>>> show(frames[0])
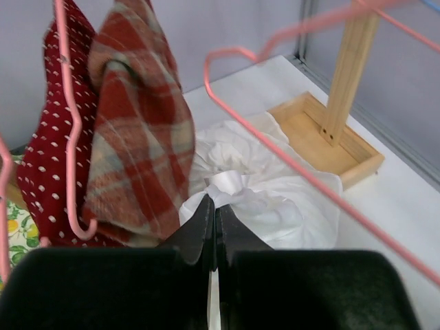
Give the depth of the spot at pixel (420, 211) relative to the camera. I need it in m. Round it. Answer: 0.49
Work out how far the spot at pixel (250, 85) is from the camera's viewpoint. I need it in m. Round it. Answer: 0.76
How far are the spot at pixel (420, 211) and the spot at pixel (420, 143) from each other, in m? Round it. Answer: 0.16
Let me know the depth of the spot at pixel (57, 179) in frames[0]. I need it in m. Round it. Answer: 0.20
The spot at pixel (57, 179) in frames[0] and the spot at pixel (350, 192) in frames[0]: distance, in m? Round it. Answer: 0.51
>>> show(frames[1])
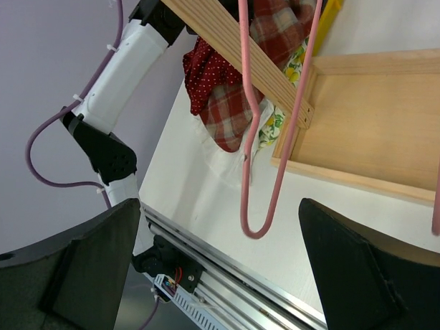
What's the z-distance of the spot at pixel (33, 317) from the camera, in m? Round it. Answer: 0.07
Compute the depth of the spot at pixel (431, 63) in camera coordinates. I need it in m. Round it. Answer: 0.44
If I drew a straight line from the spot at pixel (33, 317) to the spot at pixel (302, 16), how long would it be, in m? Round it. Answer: 0.61
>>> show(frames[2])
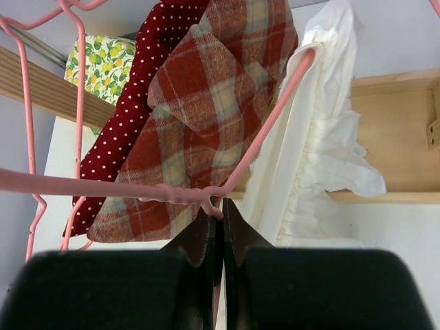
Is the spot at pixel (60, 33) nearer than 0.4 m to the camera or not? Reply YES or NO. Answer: NO
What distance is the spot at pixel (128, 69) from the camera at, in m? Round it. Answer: 0.61
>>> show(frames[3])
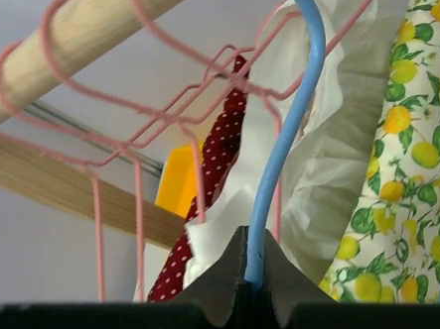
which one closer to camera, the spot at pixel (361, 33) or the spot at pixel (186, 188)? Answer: spot at pixel (361, 33)
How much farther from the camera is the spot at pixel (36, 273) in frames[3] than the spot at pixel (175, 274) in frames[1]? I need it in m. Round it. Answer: 0.22
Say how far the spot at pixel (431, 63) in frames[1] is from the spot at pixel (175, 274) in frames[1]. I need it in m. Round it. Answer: 0.67
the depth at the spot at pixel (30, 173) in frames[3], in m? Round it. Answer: 0.40
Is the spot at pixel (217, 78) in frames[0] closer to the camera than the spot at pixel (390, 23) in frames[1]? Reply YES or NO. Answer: NO
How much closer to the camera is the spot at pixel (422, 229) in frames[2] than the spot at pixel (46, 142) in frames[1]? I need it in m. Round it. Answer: 0.26
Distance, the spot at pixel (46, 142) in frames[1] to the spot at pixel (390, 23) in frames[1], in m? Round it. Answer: 0.84
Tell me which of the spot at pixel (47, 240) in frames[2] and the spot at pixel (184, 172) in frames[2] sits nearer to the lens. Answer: spot at pixel (184, 172) in frames[2]
